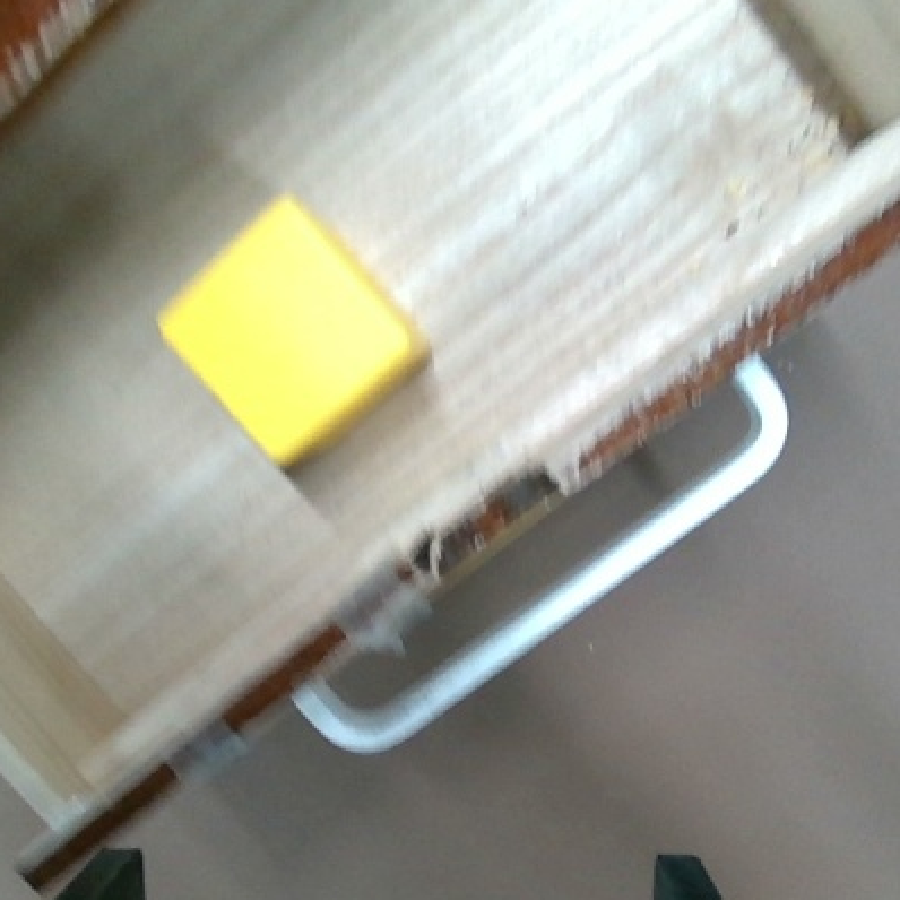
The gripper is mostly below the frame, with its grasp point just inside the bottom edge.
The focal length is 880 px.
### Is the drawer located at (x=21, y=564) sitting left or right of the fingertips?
left

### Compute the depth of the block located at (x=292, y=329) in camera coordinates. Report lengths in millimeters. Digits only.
225

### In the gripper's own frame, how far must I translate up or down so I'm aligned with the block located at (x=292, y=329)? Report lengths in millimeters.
up: 113

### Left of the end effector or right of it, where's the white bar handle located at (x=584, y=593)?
right

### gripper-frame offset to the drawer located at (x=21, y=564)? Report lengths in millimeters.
left: 136, up: 45, forward: 134

